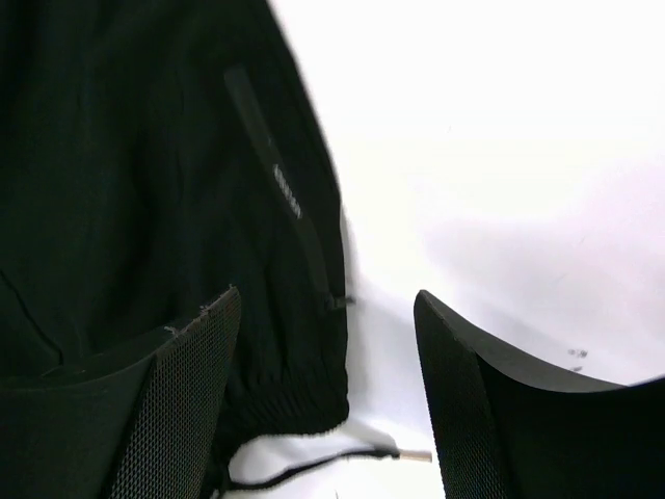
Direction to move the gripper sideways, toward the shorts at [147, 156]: left.
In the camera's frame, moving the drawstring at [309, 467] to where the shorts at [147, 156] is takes 10.1 centimetres to the left, 20.4 centimetres up and 1.5 centimetres back.
